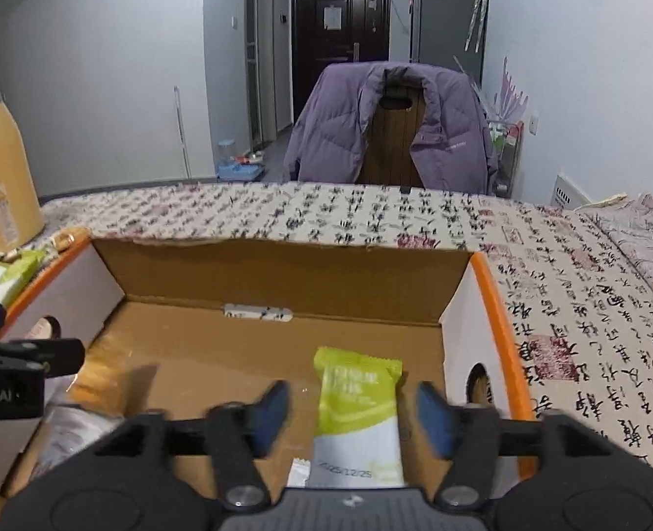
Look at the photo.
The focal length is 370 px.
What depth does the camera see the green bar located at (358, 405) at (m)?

Somewhere near 0.18 m.

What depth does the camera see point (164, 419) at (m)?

Somewhere near 0.08 m.

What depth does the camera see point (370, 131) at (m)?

Somewhere near 1.00 m.

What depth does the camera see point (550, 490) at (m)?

Somewhere near 0.05 m.

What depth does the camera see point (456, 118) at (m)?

Somewhere near 0.92 m.

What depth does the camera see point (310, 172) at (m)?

Somewhere near 1.06 m.

